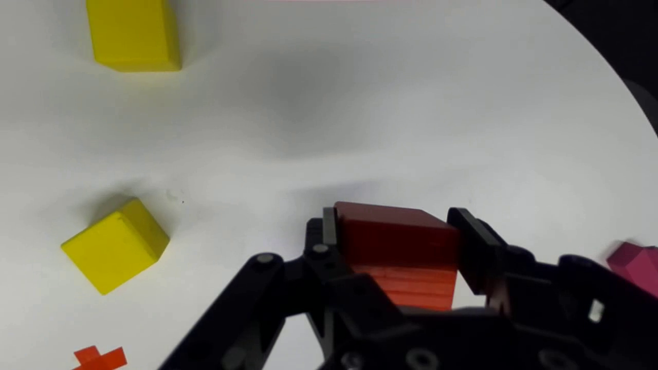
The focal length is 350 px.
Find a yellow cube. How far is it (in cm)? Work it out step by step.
Location: (117, 247)
Edges: (101, 220), (135, 274)
Apparent size = √((135 - 101)² + (274 - 220)²) = 64 px
Real size ≈ 4.9 cm
Distance = focal length · real size / apparent size = 350 · 4.9 / 64 = 26.8 cm
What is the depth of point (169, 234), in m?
0.324
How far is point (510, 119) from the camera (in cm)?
38.3
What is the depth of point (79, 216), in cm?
30.5
